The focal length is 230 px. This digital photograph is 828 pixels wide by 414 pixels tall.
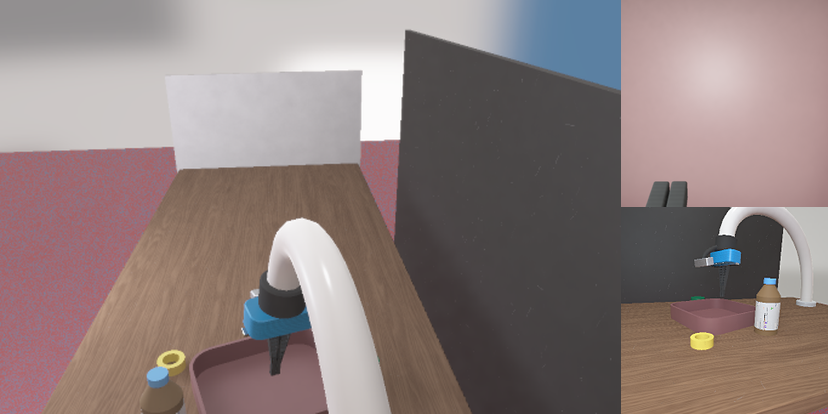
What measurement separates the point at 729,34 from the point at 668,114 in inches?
2.90

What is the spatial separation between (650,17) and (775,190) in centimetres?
15.9

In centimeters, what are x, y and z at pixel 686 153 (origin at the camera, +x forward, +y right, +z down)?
(17.2, -3.0, 3.9)

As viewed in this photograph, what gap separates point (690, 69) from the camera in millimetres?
163

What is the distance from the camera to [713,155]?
173 mm

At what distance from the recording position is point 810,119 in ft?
0.556

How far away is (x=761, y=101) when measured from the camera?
0.167m

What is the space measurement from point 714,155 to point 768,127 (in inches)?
1.81

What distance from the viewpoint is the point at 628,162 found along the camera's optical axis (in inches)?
6.79

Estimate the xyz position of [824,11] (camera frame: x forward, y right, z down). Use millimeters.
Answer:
(159, 67, -62)

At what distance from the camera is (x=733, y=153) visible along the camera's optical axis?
0.172 meters

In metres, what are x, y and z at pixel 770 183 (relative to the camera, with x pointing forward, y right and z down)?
(0.176, 0.035, 0.061)

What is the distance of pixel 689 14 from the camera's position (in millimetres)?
157

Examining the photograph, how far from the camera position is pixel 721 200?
178mm

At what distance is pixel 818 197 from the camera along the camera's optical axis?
7.03 inches
